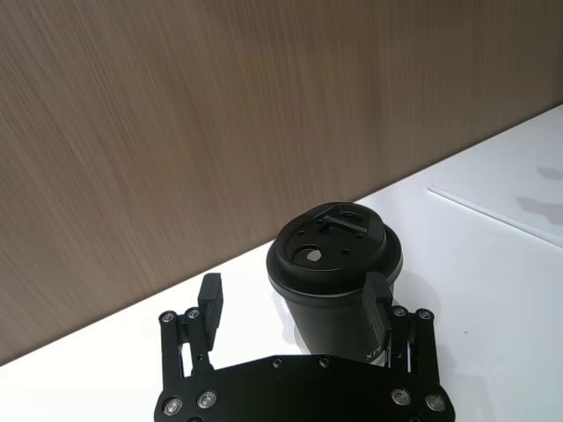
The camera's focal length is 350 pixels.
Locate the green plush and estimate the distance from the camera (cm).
The camera can't see the green plush from here.
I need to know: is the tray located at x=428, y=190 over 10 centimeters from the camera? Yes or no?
I can't tell, because I don't see any tray.
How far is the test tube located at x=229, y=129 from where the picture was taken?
There isn't a test tube in this view.
Point to the lid.
x=335, y=251
